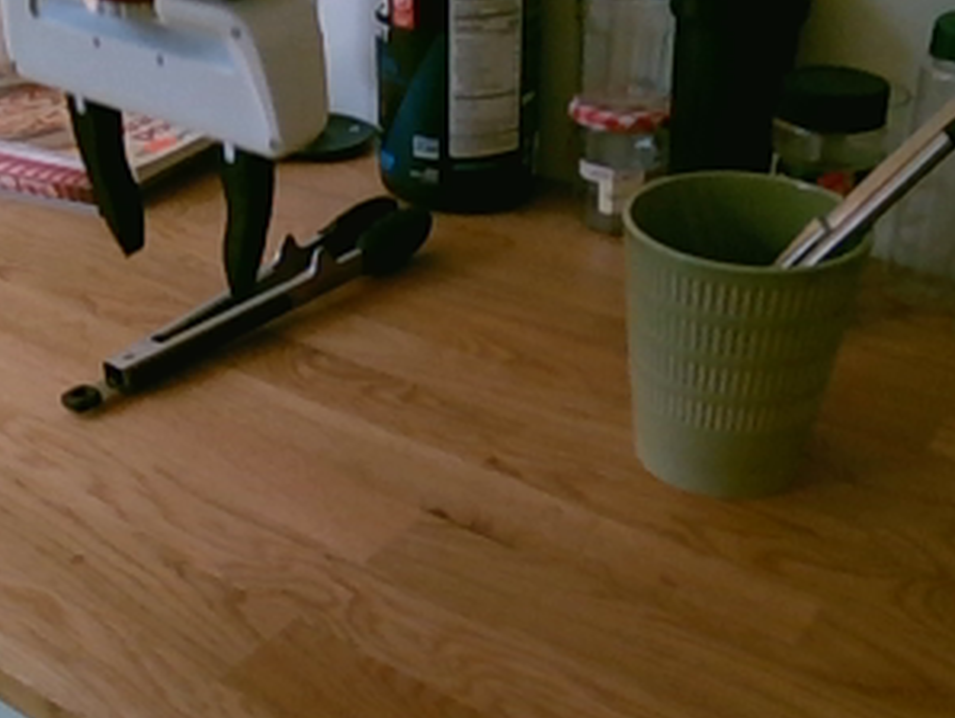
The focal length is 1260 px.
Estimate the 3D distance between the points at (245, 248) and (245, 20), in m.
0.145
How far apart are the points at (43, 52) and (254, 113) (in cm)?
15.3
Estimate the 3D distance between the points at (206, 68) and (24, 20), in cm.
13.5
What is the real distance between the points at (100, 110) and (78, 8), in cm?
5.9
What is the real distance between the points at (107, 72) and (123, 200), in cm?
8.7
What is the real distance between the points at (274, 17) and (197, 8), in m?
0.040
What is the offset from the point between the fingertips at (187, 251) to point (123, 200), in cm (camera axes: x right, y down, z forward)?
-3.7, -3.0, -0.2
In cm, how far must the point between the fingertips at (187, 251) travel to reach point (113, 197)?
5.2
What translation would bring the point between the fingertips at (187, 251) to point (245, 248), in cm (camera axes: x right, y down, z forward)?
4.0, 0.3, -3.7
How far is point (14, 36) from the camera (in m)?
0.697
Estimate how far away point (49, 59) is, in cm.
68.9
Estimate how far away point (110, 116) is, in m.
0.703
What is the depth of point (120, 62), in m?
0.658
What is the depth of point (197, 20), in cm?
61.5
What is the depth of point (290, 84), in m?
0.609
